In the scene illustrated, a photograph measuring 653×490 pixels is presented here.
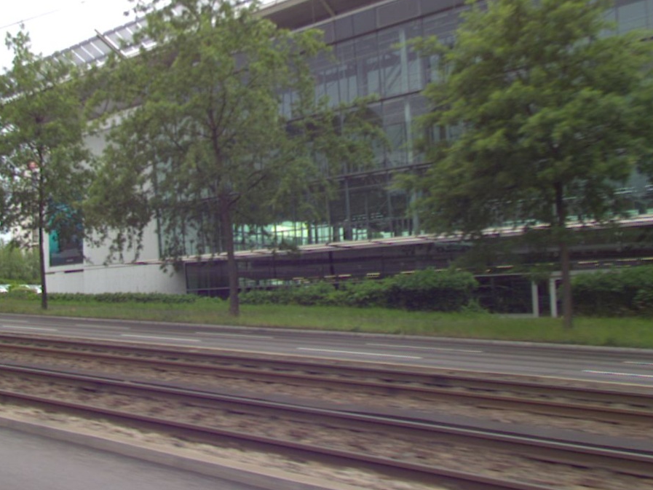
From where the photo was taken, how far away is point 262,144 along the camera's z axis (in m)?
25.3

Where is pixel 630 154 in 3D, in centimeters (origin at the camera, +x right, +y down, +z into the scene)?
(750, -220, 2022)

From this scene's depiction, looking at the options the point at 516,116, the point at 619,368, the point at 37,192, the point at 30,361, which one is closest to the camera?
the point at 30,361

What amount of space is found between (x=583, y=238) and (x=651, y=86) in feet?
13.0

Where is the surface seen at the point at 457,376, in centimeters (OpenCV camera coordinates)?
(194, 194, 1159)

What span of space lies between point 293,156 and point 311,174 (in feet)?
3.05

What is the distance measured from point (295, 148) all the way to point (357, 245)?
1262 cm

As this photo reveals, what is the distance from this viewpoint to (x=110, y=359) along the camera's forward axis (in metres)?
12.2

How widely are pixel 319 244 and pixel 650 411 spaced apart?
111ft

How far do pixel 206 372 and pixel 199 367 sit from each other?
169 cm

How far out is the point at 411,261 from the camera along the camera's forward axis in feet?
192

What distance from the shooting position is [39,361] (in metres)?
12.5

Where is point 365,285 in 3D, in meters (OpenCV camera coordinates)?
(1.57, 1.76, 32.85)

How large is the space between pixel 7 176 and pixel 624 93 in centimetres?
2421

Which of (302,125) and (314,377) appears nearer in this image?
(314,377)

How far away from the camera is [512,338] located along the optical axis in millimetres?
21488

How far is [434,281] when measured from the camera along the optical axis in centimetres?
3022

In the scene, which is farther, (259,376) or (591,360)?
(591,360)

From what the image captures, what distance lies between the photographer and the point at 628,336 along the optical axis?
21.0m

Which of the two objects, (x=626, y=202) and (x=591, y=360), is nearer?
(x=591, y=360)

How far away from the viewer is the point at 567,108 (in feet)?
65.4

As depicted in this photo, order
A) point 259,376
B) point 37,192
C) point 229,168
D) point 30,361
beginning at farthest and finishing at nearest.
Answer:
point 37,192, point 229,168, point 30,361, point 259,376

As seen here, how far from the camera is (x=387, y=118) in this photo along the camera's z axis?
136ft
